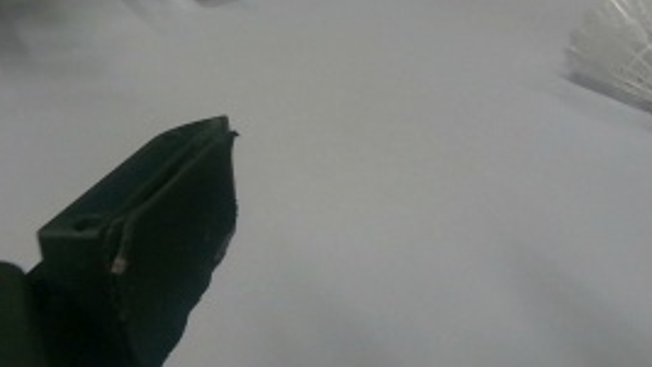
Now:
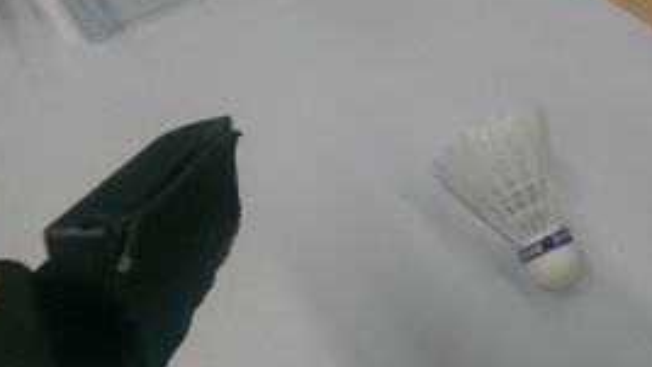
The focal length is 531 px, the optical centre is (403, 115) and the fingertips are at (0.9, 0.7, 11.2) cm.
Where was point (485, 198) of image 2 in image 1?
[618, 68]
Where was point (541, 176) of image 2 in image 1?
out of view
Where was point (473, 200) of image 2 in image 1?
[607, 75]
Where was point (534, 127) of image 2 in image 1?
out of view
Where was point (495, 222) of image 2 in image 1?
[633, 89]
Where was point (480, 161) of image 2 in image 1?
[608, 35]
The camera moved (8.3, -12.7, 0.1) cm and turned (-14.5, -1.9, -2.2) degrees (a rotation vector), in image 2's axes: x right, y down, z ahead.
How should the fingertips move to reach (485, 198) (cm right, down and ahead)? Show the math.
Same point in image 1: (618, 68)
Lens distortion: small
With the camera's turn undone = (618, 68) rotated by (14.5, 1.9, 2.2) degrees = (656, -66)
Disparity in y = -66 − 198 = -264 px
Pixels from centre = -66 − 115 = -181 px
Depth = (focal length × move down − pixels from centre × move ahead) ÷ disparity = (531 × (-12.7) − (-181) × 0.1) ÷ (-264) = (-6743.7 − (-18.1)) ÷ (-264) = -6725.6 ÷ (-264) = 25.5 cm
Right of the camera = (x − centre x) × depth ÷ focal length = (485 − 403) × 25.5 ÷ 531 = 3.9 cm
Down from the camera = (y − centre y) × depth ÷ focal length = (198 − 115) × 25.5 ÷ 531 = 4.0 cm
Offset = (right, down, depth) − fingertips = (3.9, 4.0, 25.5) − (0.9, 0.7, 11.2) = (3.0, 3.3, 14.3) cm
If I closed now, would that point be between the fingertips? no
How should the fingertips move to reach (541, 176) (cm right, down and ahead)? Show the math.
Same point in image 1: out of view, so can't triangulate
Estimated depth ≈ 24.2 cm
Right of the camera = (x − centre x) × depth ÷ focal length = (541 − 403) × 24.2 ÷ 531 = 6.3 cm
Down from the camera = (y − centre y) × depth ÷ focal length = (176 − 115) × 24.2 ÷ 531 = 2.8 cm
Offset = (right, down, depth) − fingertips = (6.3, 2.8, 24.2) − (0.9, 0.7, 11.2) = (5.4, 2.1, 13.0) cm
If I closed now, would that point be between the fingertips? no
